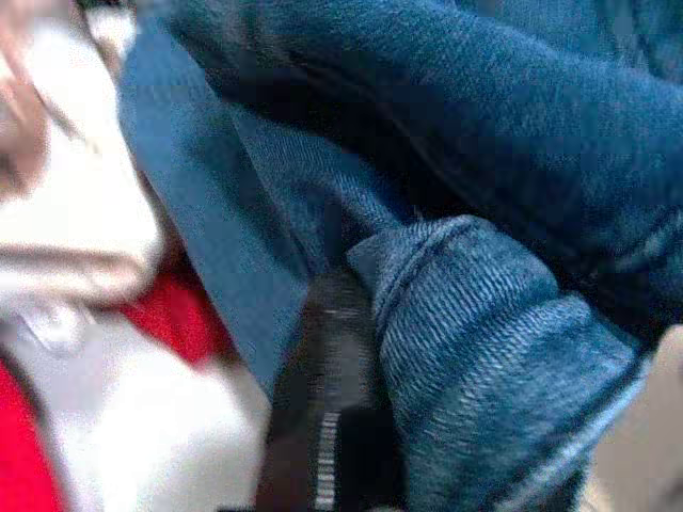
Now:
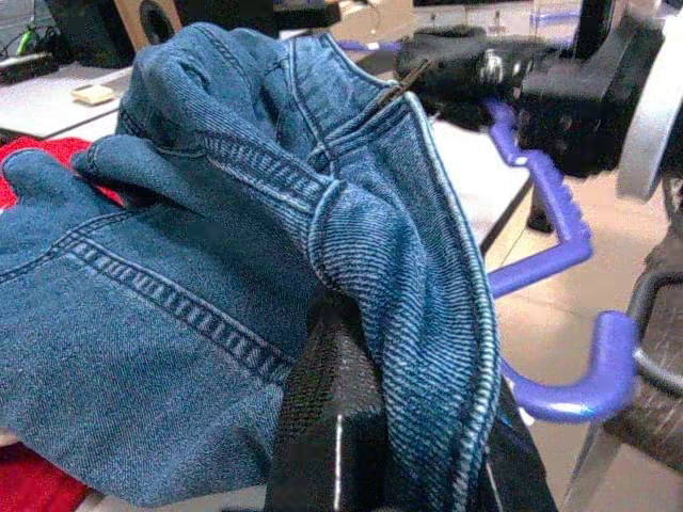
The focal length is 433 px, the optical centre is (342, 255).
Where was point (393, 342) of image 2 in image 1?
moved
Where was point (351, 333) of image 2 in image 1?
on the gripper
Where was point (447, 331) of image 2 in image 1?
moved
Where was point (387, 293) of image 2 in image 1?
moved
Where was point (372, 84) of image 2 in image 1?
out of view
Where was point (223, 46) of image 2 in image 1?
out of view
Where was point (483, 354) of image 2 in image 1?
on the gripper
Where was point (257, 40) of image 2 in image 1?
out of view
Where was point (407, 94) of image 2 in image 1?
out of view
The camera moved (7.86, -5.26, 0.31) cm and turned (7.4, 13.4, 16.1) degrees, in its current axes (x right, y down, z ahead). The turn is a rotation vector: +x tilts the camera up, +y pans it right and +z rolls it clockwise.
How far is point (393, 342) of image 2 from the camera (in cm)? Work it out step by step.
In image 1: it moved, so can't triangulate
Estimated depth ≈ 6.3 cm
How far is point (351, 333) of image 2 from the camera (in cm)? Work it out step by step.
In image 1: it moves with the camera, so can't triangulate
Estimated depth ≈ 6.7 cm
